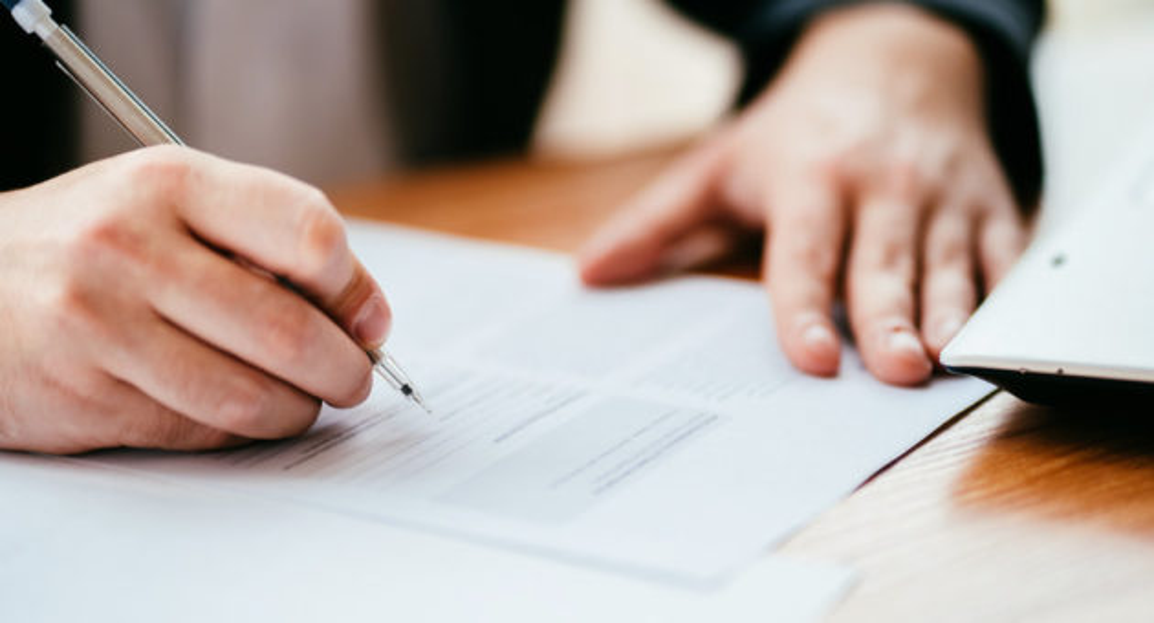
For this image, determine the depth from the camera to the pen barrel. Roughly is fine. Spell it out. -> Five hundred one millimetres
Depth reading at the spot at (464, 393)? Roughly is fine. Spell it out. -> Five hundred fifty millimetres
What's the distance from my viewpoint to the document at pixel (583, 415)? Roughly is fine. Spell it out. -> Five hundred twenty-four millimetres
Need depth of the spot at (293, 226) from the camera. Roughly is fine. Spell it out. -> Four hundred seventy-three millimetres
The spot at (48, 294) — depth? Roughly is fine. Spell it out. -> Four hundred eighty-two millimetres
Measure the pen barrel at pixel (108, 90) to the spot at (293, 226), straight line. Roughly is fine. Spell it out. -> Seventy-seven millimetres
